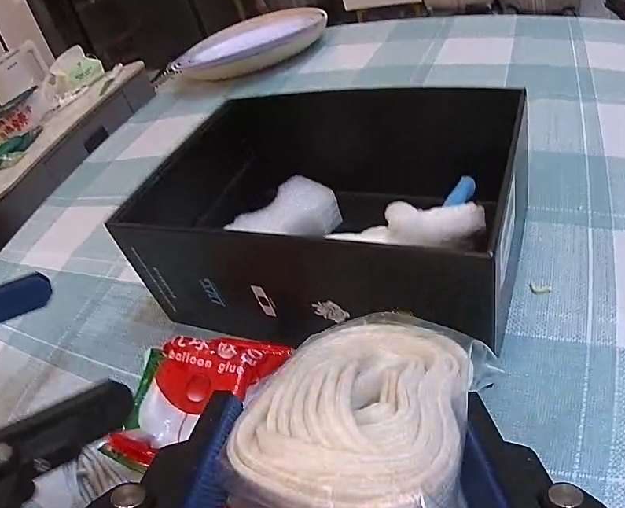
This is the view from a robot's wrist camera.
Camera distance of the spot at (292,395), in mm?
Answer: 113 mm
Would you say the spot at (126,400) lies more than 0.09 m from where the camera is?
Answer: yes
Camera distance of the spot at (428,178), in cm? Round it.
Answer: 27 cm
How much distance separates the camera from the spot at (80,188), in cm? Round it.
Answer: 45 cm
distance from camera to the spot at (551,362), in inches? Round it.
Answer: 7 in
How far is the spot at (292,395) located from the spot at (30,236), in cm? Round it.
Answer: 41 cm
